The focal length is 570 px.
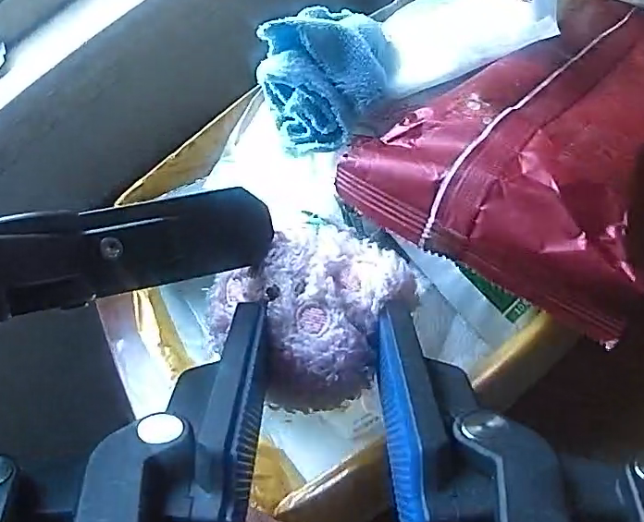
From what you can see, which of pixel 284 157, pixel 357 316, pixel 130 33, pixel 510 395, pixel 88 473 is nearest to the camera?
pixel 88 473

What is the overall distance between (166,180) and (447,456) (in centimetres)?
22.7

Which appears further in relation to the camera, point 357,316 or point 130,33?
point 130,33

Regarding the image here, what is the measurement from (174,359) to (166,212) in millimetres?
100

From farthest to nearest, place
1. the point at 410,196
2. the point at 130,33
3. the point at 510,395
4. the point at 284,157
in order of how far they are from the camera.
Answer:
1. the point at 130,33
2. the point at 284,157
3. the point at 510,395
4. the point at 410,196

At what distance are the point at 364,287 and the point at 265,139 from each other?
11.9 cm

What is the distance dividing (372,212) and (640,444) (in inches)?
4.53

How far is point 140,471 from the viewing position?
0.238 ft

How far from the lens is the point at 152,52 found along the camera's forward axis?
31.2cm

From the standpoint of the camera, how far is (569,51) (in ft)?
0.532

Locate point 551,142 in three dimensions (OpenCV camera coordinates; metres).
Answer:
(0.058, -0.028, 0.133)

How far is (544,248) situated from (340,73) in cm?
9.1

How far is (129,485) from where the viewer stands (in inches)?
2.74

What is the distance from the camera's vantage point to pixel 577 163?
0.128 metres

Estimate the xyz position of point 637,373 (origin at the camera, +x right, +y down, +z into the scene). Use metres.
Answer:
(0.105, 0.042, 0.169)

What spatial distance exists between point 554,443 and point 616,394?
0.026 meters

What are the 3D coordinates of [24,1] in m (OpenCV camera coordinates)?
(-0.222, -0.183, 0.345)

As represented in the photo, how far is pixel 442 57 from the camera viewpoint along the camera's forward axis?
0.593 ft

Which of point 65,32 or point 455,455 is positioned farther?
point 65,32

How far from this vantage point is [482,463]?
7.7 cm

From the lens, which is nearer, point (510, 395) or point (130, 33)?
point (510, 395)

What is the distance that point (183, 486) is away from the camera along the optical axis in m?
0.077

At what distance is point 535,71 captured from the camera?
0.155 meters
